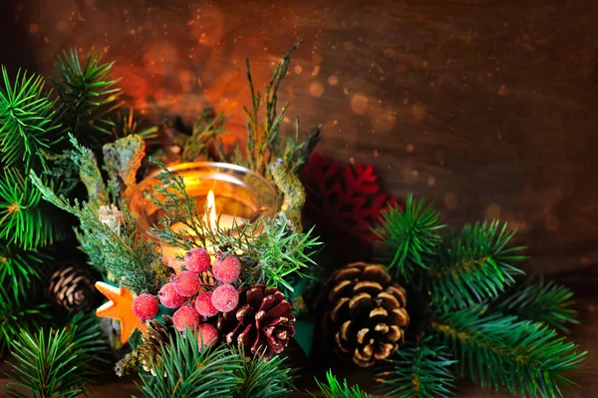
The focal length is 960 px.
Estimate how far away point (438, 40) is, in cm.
55.7
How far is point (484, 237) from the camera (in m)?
0.556
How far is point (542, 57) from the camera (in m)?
0.559
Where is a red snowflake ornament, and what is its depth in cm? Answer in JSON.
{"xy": [343, 203], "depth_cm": 59.0}
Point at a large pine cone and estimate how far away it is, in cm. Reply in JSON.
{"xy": [365, 313], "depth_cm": 53.8}
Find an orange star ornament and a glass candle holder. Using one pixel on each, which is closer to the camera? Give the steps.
Orange star ornament: at (120, 309), depth ≈ 48.3 cm
Glass candle holder: at (198, 184), depth ≈ 55.0 cm
Depths: 48.3 < 55.0
Closer to the camera: orange star ornament
